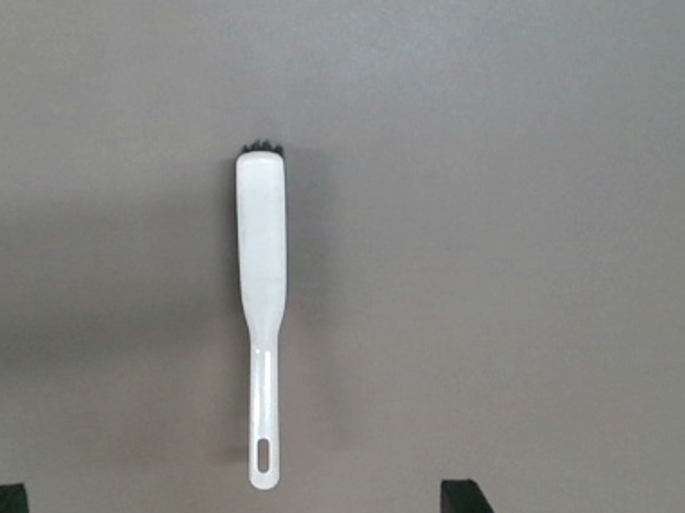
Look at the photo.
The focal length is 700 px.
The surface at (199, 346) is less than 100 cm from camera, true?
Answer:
yes
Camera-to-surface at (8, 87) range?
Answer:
56.8 cm
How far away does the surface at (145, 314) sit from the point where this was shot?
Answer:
62.5 cm
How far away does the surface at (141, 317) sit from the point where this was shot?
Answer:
62.5 cm
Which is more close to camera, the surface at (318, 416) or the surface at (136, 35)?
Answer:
the surface at (136, 35)
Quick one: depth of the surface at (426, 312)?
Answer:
64.8 cm
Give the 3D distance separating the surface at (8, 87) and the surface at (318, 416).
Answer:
40.5 cm
